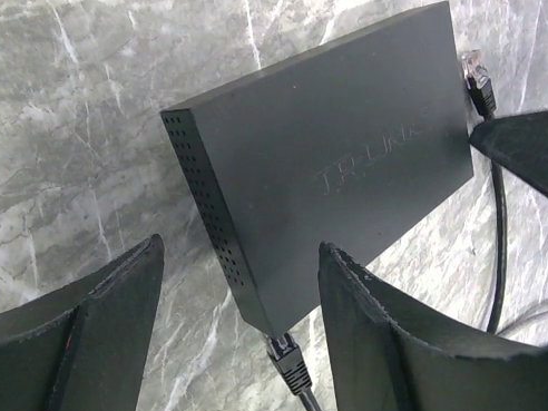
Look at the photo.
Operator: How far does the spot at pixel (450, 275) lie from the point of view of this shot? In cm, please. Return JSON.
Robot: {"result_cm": 30.4}
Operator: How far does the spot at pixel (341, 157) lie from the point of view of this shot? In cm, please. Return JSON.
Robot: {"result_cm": 18.7}
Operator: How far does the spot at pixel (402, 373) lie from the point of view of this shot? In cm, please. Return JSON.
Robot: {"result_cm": 6.6}
